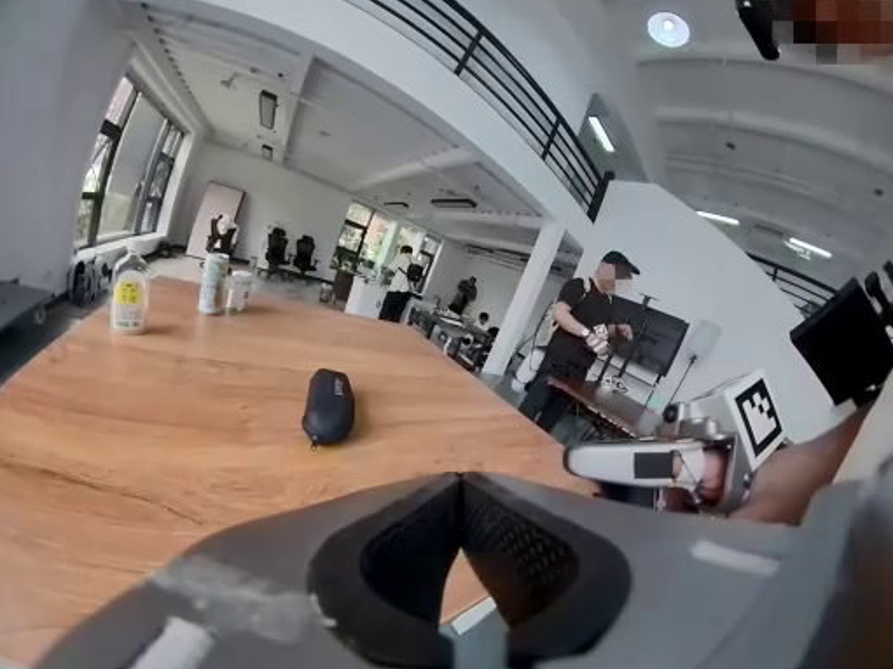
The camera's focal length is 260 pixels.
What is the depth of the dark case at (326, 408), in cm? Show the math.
Actual size ≈ 6.8 cm
Edge pixels: (304, 404), (356, 414)
Size in pixels = √((356 − 304)² + (414 − 404)²) = 53 px
Depth = focal length × actual size / size in pixels = 260 × 6.8 / 53 = 33.4 cm
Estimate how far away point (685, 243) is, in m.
2.525
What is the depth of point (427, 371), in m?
0.680
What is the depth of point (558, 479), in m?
0.402
